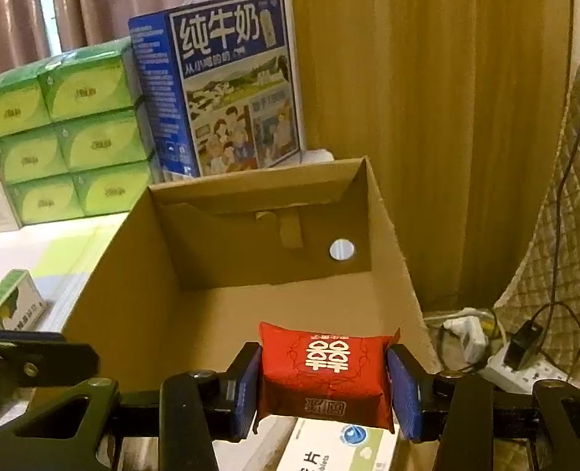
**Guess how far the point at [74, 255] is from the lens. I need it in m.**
0.584 metres

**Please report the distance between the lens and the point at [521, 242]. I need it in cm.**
89.4 centimetres

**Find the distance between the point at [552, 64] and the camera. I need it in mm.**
692 millimetres

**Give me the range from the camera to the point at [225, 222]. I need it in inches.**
17.2 inches

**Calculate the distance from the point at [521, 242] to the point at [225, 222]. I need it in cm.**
71.7 centimetres

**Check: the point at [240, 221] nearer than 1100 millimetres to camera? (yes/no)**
yes

